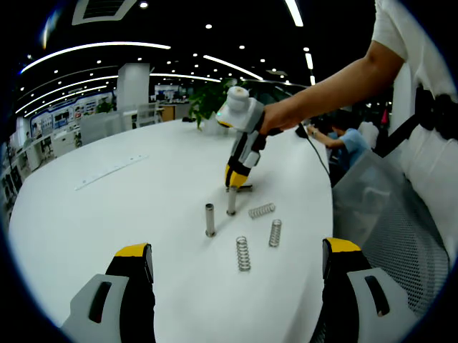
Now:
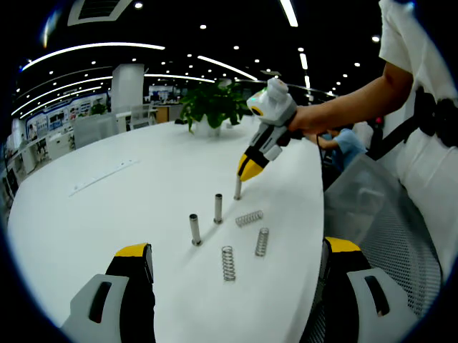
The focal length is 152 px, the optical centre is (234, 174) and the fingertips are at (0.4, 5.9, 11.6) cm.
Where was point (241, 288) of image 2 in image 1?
[254, 279]
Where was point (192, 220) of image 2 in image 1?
[208, 209]
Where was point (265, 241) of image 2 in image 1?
[279, 232]
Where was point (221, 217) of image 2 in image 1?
[234, 209]
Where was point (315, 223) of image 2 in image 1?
[324, 216]
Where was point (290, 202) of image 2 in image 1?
[300, 196]
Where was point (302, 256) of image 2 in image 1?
[313, 248]
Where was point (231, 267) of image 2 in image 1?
[246, 257]
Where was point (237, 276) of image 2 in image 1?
[251, 266]
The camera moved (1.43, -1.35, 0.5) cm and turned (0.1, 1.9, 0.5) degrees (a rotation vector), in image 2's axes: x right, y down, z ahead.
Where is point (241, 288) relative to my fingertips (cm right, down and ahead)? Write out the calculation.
Match in image 1: (254, 279)
Lens distortion: too large to triangulate
Depth by eye ~ 15.7 cm
Right of the camera ~ 0.9 cm
Down from the camera ~ 14.8 cm
Offset = (right, down, depth) - fingertips = (0.9, 14.8, 15.7) - (0.4, 5.9, 11.6) = (0.5, 8.9, 4.1) cm
Between the fingers? no
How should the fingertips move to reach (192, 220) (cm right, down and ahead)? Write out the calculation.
Match in image 1: (208, 209)
Lens distortion: too large to triangulate
Depth by eye ~ 18.7 cm
Right of the camera ~ -5.5 cm
Down from the camera ~ 6.0 cm
Offset = (right, down, depth) - fingertips = (-5.5, 6.0, 18.7) - (0.4, 5.9, 11.6) = (-5.9, 0.1, 7.1) cm
Between the fingers? no
